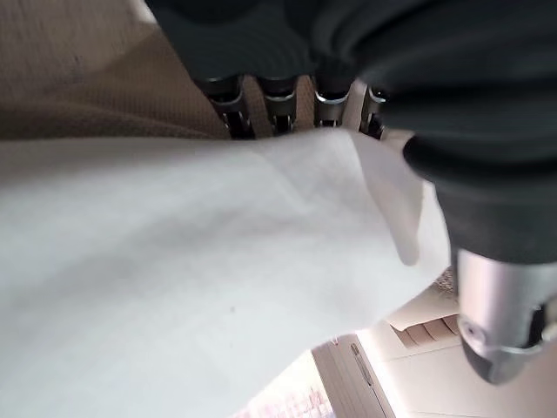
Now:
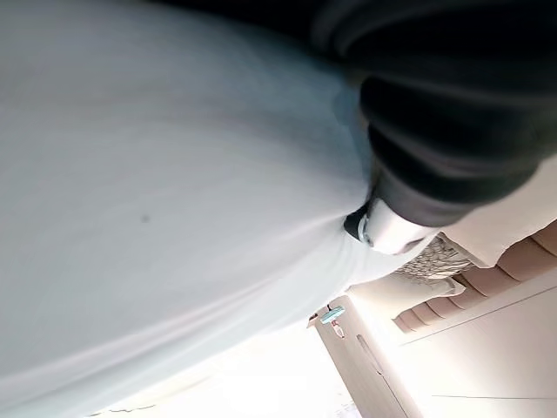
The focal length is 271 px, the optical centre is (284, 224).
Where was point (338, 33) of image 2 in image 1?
on the gripper
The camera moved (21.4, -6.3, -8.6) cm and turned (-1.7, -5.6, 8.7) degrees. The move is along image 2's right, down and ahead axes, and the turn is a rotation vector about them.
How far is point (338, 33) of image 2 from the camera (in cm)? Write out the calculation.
Same point in image 1: it moves with the camera, so can't triangulate
Estimated depth ≈ 8.8 cm
